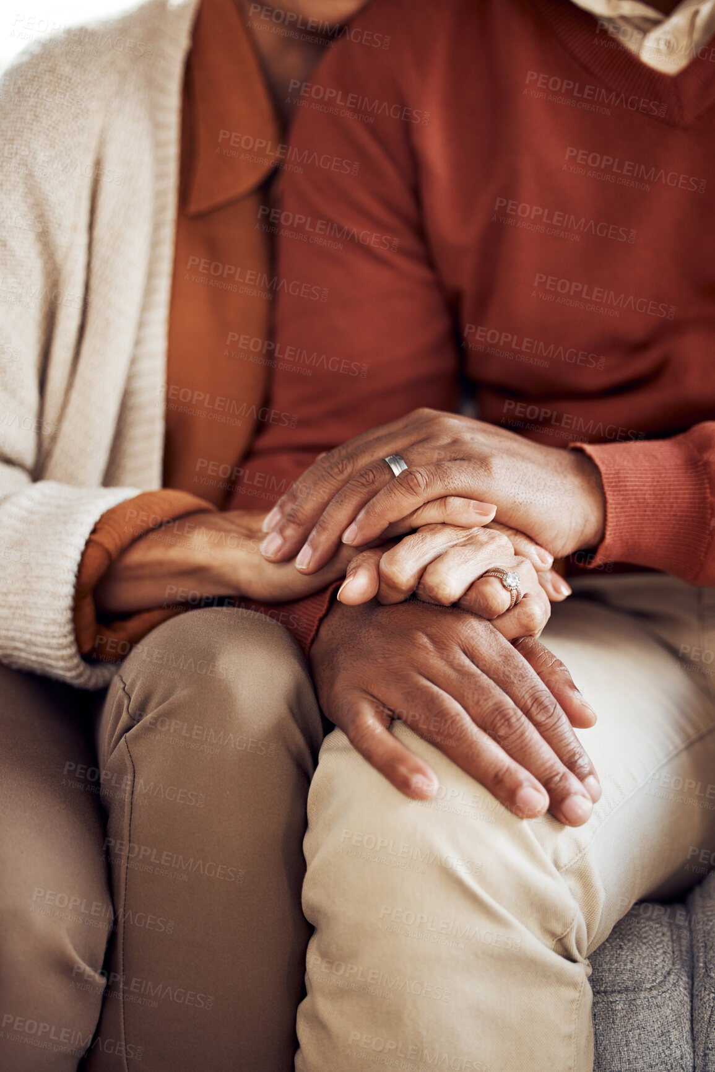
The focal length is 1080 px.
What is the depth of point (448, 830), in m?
0.467
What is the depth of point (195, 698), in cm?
50.8
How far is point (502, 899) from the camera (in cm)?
46.4
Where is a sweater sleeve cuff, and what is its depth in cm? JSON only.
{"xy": [111, 550], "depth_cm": 57.2}
